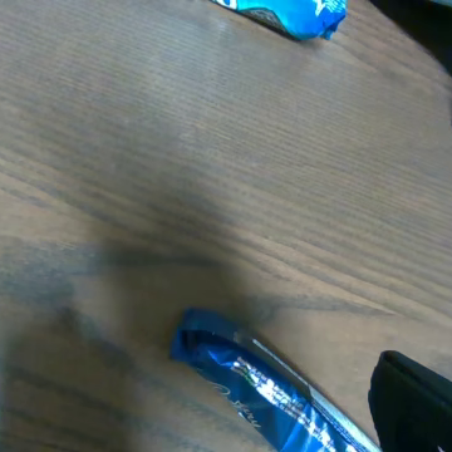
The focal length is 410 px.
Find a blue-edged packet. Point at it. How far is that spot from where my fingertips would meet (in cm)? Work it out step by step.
Where the fingertips would meet: pixel (175, 371), depth ~ 9.5 cm
Blue-edged packet: pixel (304, 426), depth ~ 18.0 cm
Forward = object depth - fingertip depth = 18.0 - 9.5 = 8.5 cm
Right of the fingertips ~ 5.6 cm
Down from the fingertips ~ 5.5 cm
Straight-line distance = sqrt(forward**2 + right**2 + down**2) = sqrt(8.5**2 + 5.6**2 + 5.5**2) = 11.6 cm
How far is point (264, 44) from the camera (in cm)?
28.4
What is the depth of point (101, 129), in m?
0.228
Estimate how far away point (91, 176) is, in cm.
21.7
